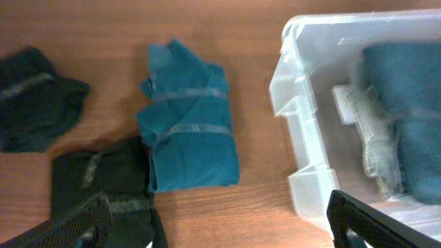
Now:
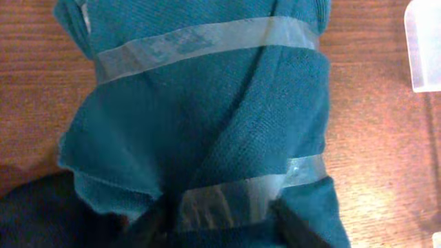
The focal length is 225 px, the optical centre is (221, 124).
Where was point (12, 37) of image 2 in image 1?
[119, 92]
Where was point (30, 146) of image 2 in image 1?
[119, 132]
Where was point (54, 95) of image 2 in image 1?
[131, 113]
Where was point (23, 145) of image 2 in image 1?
[116, 132]
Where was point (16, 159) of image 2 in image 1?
[113, 137]
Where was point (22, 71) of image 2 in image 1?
[120, 104]
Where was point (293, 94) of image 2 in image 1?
[217, 107]
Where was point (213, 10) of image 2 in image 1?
[194, 84]
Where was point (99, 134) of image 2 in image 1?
[157, 116]
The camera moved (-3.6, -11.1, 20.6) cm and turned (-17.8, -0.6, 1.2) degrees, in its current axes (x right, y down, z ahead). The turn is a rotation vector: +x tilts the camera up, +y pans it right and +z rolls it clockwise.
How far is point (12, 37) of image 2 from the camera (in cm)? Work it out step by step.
Same point in image 1: (119, 92)
Lens distortion: small
With the camera's turn undone = (119, 92) rotated by (17.8, 0.6, -1.2) degrees = (110, 18)
Parallax in x = 110 - 12 = 98 px
Pixels from centre = 110 - 221 = -111 px
Depth = (focal length * move right - pixels from centre * move ahead) / parallax = (225 * (-3.6) - (-111) * 20.6) / 98 = (-810 - (-2286.6)) / 98 = 1476.6 / 98 = 15.1 cm
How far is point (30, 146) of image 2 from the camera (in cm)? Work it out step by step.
Same point in image 1: (119, 132)
Lens distortion: small
With the camera's turn undone = (119, 132) rotated by (17.8, 0.6, -1.2) degrees = (118, 63)
Parallax in x = 118 - 30 = 88 px
Pixels from centre = 118 - 221 = -103 px
Depth = (focal length * move right - pixels from centre * move ahead) / parallax = (225 * (-3.6) - (-103) * 20.6) / 88 = (-810 - (-2121.8)) / 88 = 1311.8 / 88 = 14.9 cm
